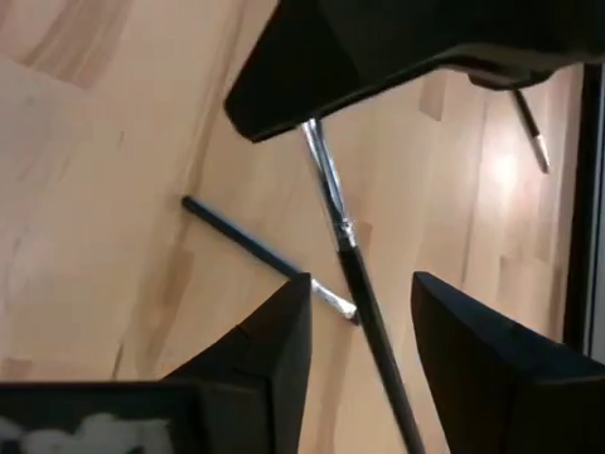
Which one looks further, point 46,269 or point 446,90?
point 446,90

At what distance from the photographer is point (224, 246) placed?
233 mm

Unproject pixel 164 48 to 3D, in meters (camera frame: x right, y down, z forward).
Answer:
(-0.074, -0.096, 0.226)

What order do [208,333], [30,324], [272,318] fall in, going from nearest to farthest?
1. [272,318]
2. [30,324]
3. [208,333]

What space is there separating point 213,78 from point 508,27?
194 millimetres

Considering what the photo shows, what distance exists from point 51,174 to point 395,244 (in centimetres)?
20.5

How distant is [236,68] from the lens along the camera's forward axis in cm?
24.3

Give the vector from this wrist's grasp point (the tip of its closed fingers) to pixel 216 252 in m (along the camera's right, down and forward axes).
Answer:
(-0.065, -0.004, 0.122)

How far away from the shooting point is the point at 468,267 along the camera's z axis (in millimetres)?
315

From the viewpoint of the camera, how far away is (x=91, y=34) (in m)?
0.21

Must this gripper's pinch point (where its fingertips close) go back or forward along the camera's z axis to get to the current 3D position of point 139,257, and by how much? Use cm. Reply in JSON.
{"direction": "forward", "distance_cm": 10.5}

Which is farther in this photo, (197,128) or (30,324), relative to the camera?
(197,128)

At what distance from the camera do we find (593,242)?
36.5 centimetres

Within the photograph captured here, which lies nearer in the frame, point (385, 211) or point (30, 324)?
point (30, 324)

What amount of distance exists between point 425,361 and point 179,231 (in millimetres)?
162

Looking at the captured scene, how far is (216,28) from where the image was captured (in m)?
0.24

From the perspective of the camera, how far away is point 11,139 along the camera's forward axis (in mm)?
194

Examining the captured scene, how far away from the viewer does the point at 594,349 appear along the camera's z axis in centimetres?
35.5

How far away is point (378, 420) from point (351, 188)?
6.07 inches

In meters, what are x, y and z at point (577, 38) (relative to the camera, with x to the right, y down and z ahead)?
(0.044, -0.030, 0.063)

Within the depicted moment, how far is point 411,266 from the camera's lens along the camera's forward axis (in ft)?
0.95

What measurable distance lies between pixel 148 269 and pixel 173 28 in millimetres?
131

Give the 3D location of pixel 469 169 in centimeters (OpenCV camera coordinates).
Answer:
(13.5, -4.6, 32.4)

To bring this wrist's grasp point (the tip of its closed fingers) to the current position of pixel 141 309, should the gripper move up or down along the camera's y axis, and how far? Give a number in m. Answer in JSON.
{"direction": "down", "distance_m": 0.024}

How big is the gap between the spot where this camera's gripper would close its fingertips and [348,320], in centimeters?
16.2

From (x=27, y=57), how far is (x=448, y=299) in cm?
21.7

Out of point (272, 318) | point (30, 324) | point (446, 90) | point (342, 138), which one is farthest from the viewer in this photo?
point (446, 90)
